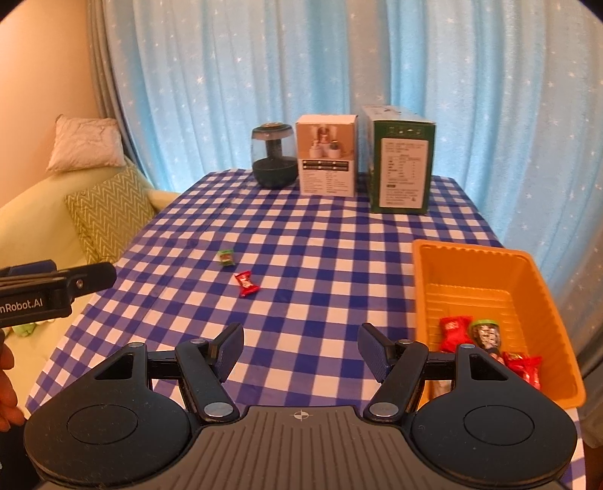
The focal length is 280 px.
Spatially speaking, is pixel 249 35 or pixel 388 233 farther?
pixel 249 35

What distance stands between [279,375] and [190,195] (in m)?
0.624

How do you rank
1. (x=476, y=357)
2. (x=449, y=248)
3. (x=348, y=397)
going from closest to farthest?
(x=476, y=357)
(x=348, y=397)
(x=449, y=248)

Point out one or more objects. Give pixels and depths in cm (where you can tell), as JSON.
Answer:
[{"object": "white box", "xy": [327, 155], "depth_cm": 62.0}, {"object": "dark humidifier", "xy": [272, 156], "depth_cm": 71.9}, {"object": "orange tray", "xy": [426, 287]}, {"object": "blue checked tablecloth", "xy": [320, 241], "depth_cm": 52.4}, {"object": "green wrapped candy", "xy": [226, 257], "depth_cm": 49.6}, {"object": "green box", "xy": [401, 160], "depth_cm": 51.3}]

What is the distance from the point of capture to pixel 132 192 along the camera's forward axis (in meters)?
1.184

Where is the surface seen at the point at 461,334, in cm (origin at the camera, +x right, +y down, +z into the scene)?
(20.1, 9.2, 30.3)

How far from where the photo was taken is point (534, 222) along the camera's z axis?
689 mm

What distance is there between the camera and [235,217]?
0.629 metres

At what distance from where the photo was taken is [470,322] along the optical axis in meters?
0.330

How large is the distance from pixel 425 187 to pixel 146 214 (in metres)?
1.244

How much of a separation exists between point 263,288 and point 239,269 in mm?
69

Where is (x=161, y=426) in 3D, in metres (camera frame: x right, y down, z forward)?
(-0.030, 0.035, 0.047)

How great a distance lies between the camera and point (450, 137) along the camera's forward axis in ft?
2.258

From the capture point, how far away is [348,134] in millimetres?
577

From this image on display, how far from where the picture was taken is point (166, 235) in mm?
590

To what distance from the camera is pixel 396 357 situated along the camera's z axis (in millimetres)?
89

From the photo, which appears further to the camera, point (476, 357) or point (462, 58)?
point (462, 58)
